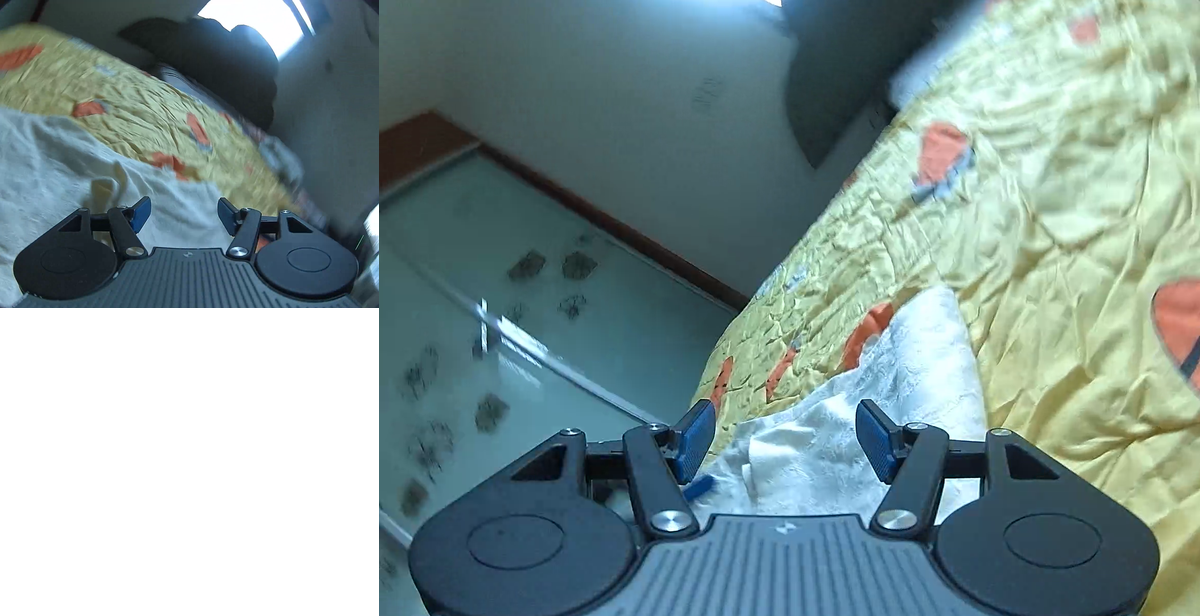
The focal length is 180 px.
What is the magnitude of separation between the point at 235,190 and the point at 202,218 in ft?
0.59

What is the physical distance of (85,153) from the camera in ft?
0.63

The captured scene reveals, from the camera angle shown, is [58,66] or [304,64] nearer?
[58,66]

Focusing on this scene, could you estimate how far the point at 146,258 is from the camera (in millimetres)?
57

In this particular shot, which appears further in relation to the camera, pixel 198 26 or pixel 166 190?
pixel 198 26

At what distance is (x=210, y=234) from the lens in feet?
0.90

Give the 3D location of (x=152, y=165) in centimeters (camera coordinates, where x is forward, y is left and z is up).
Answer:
(31.4, 6.5, -1.4)

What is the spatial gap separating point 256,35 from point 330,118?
4.220 feet

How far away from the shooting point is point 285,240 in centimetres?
6.1

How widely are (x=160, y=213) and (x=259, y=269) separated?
0.21 metres

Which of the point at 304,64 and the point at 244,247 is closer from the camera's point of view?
the point at 244,247

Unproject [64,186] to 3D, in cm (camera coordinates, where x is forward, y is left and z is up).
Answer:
(16.5, 14.3, -3.4)

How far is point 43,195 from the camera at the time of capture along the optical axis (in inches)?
5.45

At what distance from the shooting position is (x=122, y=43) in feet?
3.30

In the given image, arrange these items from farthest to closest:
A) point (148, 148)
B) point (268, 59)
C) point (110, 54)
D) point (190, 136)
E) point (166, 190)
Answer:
point (268, 59), point (110, 54), point (190, 136), point (148, 148), point (166, 190)

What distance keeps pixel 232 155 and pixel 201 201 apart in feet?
1.06

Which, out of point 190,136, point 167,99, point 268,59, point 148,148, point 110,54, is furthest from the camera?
point 268,59

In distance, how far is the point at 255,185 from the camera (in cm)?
55.2

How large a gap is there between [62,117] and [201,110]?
616mm

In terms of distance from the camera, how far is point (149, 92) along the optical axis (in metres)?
0.54

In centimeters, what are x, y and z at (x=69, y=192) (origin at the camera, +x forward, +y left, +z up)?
(16.5, 13.6, -4.0)

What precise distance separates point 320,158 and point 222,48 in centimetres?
155.1

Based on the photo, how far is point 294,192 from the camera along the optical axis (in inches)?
38.36
